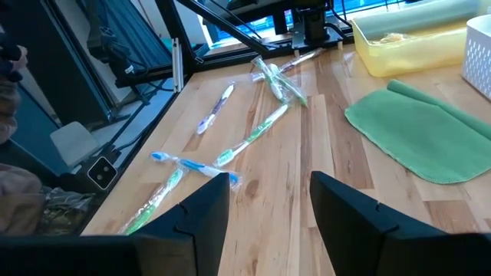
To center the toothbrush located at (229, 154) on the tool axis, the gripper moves 4.6 centimetres left and 11.1 centimetres down.
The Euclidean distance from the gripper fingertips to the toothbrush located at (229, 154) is 29.6 centimetres.
